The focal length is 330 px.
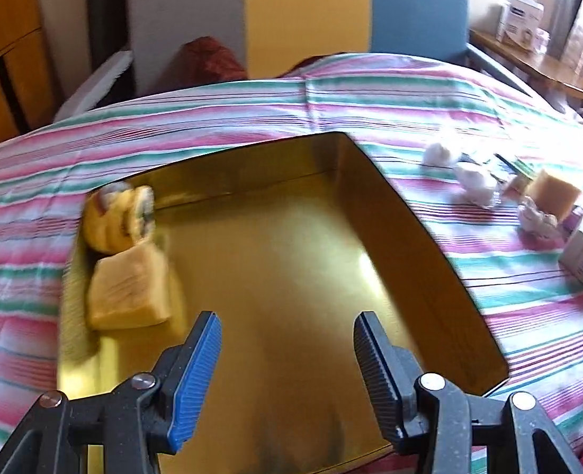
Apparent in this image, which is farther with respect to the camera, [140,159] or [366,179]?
[140,159]

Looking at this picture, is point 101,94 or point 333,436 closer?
point 333,436

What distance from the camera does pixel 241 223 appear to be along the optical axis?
0.313 metres

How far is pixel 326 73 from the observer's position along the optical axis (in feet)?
1.685

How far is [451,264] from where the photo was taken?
0.678ft

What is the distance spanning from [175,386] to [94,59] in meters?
1.223

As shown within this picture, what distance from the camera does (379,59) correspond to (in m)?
0.533

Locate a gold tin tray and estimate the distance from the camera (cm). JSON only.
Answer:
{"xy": [294, 264], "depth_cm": 28.2}

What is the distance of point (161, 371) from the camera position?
8.1 centimetres

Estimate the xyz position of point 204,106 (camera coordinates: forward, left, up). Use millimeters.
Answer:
(466, 134, 202)

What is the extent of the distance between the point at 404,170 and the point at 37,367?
1.444 feet

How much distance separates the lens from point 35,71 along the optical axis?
84.3 cm

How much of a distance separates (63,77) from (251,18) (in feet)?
2.939

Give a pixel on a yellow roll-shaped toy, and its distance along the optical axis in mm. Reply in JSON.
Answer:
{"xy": [118, 219], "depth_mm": 259}

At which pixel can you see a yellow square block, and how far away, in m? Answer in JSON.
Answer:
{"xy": [130, 294], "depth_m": 0.223}

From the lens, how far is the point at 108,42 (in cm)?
82.0

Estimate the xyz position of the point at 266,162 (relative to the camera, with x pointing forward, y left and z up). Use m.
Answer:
(0.326, 0.026, 0.076)

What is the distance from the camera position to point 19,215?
331 mm

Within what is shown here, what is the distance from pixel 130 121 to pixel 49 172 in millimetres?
154

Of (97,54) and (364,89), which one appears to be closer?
(364,89)
